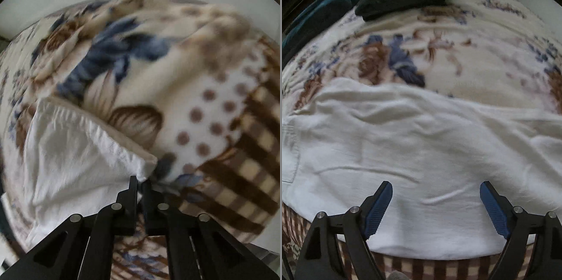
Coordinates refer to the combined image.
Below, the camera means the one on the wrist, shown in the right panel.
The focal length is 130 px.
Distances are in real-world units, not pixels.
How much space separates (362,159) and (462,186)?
11.3 centimetres

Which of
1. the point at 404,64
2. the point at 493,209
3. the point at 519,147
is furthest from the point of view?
the point at 404,64

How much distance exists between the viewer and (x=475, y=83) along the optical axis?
13.9cm

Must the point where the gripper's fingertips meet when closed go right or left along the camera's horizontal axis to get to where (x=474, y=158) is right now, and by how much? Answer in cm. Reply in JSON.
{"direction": "right", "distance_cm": 3.7}

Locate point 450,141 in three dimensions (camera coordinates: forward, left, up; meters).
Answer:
(0.129, -0.028, -0.002)

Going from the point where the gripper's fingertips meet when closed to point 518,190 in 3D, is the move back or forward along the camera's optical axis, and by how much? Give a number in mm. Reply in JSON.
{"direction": "back", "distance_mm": 26}

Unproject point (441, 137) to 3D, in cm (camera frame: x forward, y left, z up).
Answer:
(13.2, -1.9, 0.2)

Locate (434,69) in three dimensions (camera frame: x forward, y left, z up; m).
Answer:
(0.153, -0.013, 0.091)

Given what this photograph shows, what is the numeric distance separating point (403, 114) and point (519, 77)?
0.542 feet

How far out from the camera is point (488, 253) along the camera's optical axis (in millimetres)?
90

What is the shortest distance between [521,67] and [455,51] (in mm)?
103

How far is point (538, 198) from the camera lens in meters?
0.09

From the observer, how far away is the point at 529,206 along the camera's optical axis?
0.09 m

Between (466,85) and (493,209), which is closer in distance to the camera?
(493,209)

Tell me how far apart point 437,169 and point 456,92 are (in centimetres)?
8.8

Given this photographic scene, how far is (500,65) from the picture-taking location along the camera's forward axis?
0.457 ft

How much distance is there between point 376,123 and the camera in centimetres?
15.1

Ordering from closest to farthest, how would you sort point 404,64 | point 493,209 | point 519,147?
point 493,209 < point 519,147 < point 404,64

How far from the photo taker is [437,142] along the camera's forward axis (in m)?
0.13

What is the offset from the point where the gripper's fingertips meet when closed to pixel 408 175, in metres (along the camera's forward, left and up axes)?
(0.001, 0.027, 0.004)

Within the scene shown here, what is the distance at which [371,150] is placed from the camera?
143 millimetres

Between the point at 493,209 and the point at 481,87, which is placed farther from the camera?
the point at 481,87

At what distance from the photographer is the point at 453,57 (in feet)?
0.50

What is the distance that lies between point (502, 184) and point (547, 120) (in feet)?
0.36

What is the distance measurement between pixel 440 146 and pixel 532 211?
5.13 inches

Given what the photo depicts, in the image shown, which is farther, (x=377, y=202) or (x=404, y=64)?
(x=404, y=64)

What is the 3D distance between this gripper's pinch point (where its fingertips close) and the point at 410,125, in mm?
63
